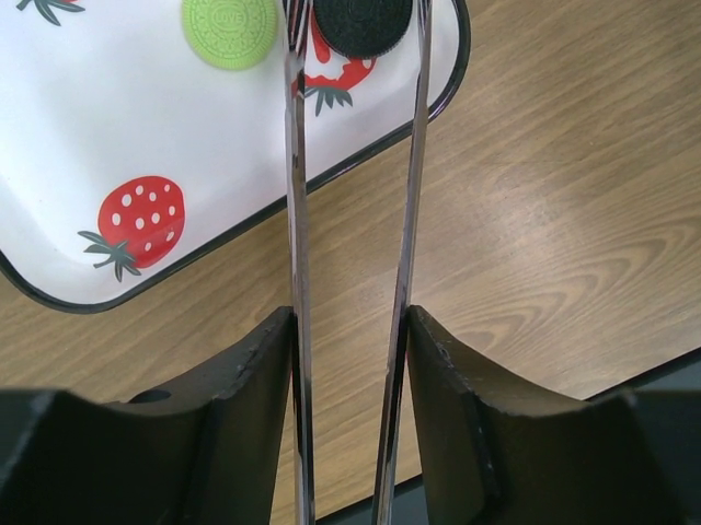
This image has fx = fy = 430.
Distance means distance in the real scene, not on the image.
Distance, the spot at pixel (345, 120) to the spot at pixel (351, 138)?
They're about 0.9 centimeters apart.
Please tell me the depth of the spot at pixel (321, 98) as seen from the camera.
Roughly 21.4 centimeters from the viewpoint.
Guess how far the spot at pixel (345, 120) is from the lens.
The depth is 21.6 centimeters.
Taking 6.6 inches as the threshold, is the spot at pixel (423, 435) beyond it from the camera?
No
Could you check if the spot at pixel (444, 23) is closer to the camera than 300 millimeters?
Yes
